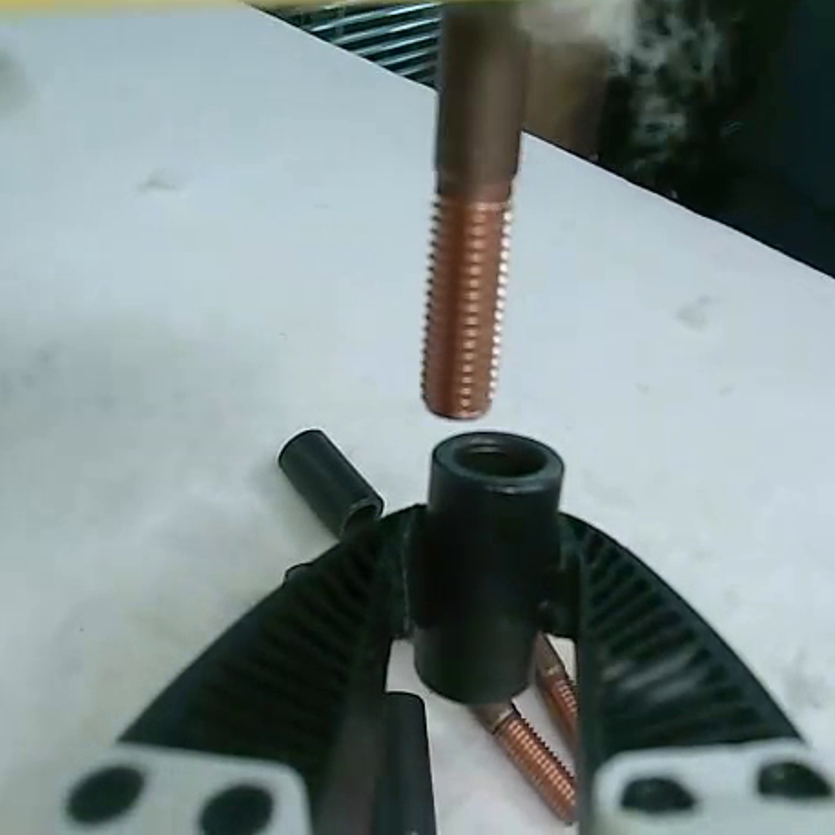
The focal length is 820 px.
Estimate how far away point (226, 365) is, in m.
0.29
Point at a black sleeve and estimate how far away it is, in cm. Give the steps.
Position in the image: (487, 560)
Endpoints: (450, 698), (513, 434)
Span in pixels = sqrt((513 - 450)**2 + (698 - 434)**2) = 271 px
True span ~ 4.1 cm
Distance = focal length * true span / span in pixels = 820 * 4.1 / 271 = 12.4 cm
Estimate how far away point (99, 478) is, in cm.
24.6
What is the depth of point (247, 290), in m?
0.33
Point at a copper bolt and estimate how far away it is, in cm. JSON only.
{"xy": [469, 252], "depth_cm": 9.7}
